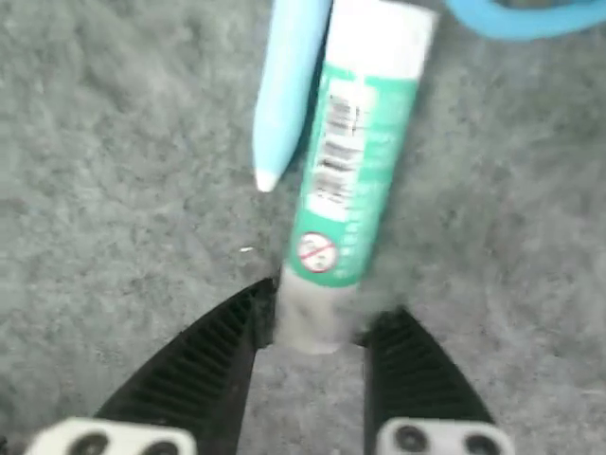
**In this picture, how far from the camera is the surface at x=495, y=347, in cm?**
Around 13.3 centimeters

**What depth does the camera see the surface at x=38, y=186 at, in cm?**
Around 11.4 centimeters

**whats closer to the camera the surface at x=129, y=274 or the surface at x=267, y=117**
The surface at x=267, y=117

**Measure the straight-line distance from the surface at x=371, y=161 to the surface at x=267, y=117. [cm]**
Around 2.6 centimeters

